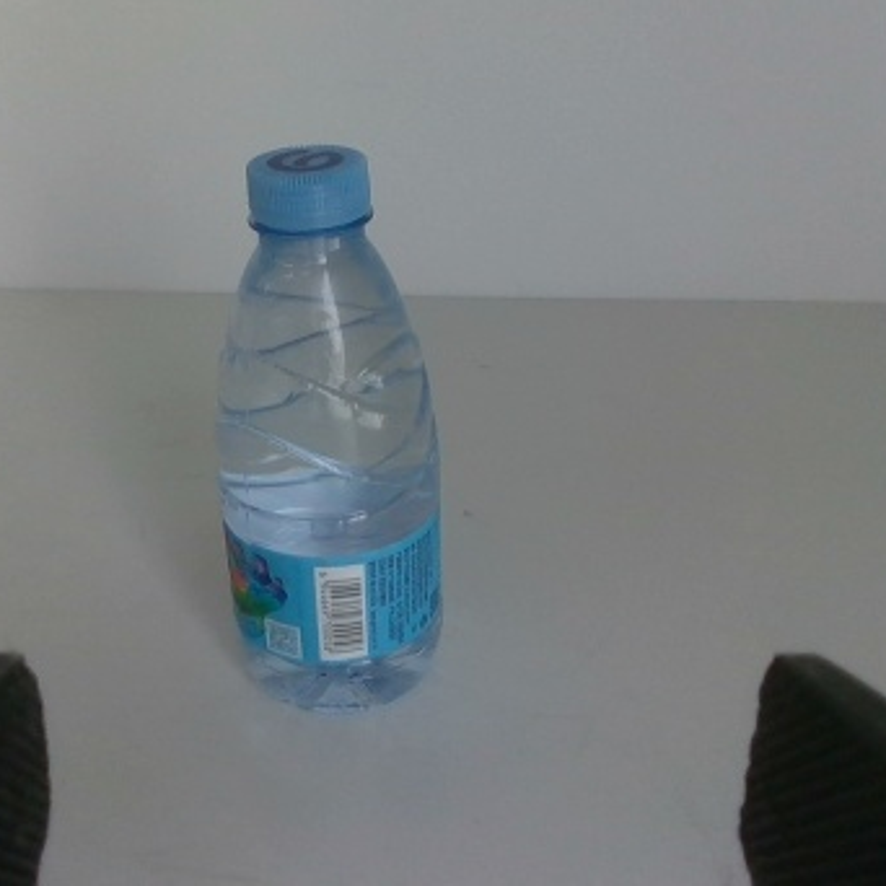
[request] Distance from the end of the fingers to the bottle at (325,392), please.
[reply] My estimate: 199 millimeters.
